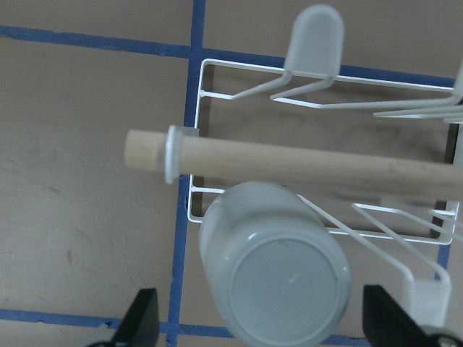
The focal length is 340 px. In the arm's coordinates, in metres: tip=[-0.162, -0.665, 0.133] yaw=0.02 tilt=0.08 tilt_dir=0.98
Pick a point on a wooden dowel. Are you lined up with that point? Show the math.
Wooden dowel: at (303, 162)
Where the gripper would land: (257, 294)
Error right in the picture ≈ 0.011 m
Error up in the picture ≈ 0.064 m
Picture right, in the arm's axes = (cos(yaw), sin(yaw)) = (cos(0.02), sin(0.02)) = (1.000, 0.020)
Picture up, in the arm's axes = (-sin(yaw), cos(yaw)) = (-0.020, 1.000)
Move = error right * picture right + error up * picture up = 0.011 * (1.000, 0.020) + 0.064 * (-0.020, 1.000) = (0.010, 0.064) m
Target = tip + move = (-0.162, -0.665) + (0.010, 0.064) = (-0.152, -0.601) m
Distance to move = sqrt(0.010^2 + 0.064^2) = 0.065 m
Lined up (within 0.02 m)? 0.065 >= 0.02, so no
